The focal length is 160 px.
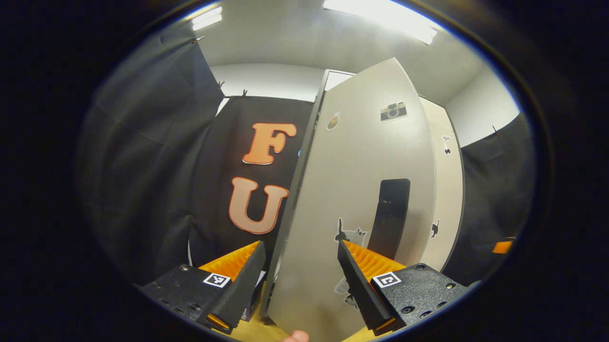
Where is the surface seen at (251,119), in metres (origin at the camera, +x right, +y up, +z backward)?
(-0.339, 0.400, -0.902)

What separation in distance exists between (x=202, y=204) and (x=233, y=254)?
81.3cm

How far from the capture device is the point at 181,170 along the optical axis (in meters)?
0.608

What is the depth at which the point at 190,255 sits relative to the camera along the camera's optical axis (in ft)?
2.017

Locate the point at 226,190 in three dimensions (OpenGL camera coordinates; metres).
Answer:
(-0.429, -0.109, -0.764)

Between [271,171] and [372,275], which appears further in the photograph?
[271,171]

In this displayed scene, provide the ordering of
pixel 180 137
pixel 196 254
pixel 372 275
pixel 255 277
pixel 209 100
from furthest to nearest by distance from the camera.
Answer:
pixel 209 100
pixel 196 254
pixel 180 137
pixel 255 277
pixel 372 275

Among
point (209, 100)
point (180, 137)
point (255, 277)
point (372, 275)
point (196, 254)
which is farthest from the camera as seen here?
point (209, 100)

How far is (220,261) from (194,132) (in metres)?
0.874

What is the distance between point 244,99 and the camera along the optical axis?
0.975 meters

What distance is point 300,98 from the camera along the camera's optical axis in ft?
3.457

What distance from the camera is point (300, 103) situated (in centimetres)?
94.6

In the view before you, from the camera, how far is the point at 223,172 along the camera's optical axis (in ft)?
2.588

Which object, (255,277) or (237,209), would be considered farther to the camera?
(237,209)

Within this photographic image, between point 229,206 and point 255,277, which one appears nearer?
point 255,277

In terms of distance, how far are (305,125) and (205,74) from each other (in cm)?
75.0

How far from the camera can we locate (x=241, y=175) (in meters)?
0.784

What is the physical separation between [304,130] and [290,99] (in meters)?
0.332

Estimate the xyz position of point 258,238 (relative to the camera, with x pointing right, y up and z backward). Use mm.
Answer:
(-242, -391, -717)

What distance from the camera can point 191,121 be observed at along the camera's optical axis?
0.622m

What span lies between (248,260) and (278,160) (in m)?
0.735

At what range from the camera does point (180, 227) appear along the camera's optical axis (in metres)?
0.588

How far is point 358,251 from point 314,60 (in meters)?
2.262
